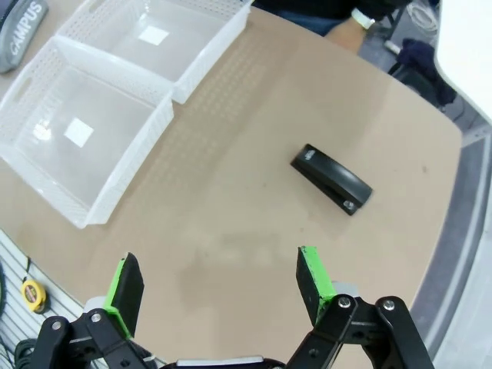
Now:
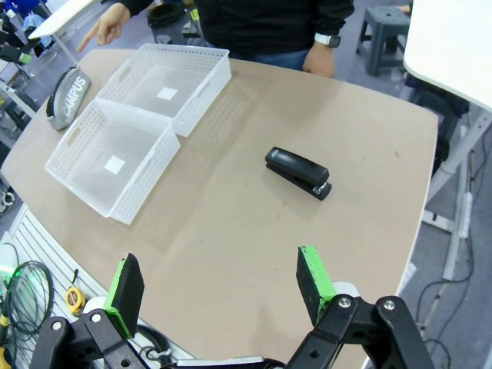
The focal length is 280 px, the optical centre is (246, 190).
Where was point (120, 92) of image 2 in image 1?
[88, 27]
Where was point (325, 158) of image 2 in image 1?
[357, 164]
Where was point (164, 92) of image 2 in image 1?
[149, 33]
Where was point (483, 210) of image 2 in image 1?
hidden
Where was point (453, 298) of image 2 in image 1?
hidden
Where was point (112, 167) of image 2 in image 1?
[75, 136]
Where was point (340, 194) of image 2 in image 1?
[369, 210]
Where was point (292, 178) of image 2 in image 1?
[323, 187]
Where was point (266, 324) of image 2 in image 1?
[283, 349]
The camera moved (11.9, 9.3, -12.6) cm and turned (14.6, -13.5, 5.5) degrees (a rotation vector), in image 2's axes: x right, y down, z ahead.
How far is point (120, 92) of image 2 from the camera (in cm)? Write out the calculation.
Match in image 1: (88, 27)
Lens distortion: too large to triangulate
Depth by eye ≈ 64.5 cm
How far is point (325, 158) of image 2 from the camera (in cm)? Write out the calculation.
Match in image 1: (357, 164)
Lens distortion: too large to triangulate
Depth by eye ≈ 48.0 cm
